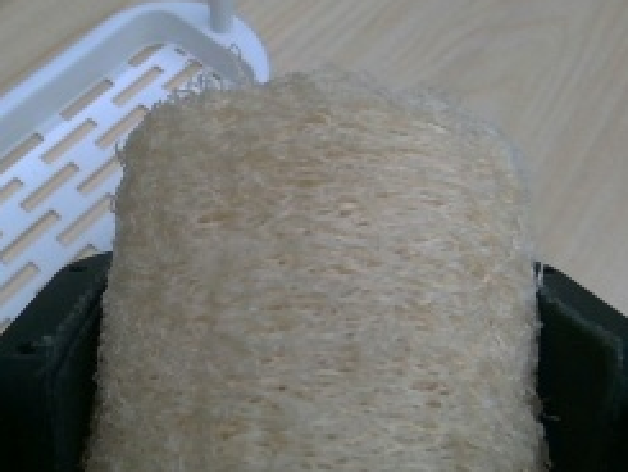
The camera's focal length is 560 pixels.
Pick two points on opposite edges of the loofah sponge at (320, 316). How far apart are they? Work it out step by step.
Real span ≈ 5.8 cm
Opposite edges: (106, 316), (534, 316)
Apparent span = 534 − 106 = 428 px
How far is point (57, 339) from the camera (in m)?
0.07
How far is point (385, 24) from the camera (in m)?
0.21
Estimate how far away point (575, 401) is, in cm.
7.4
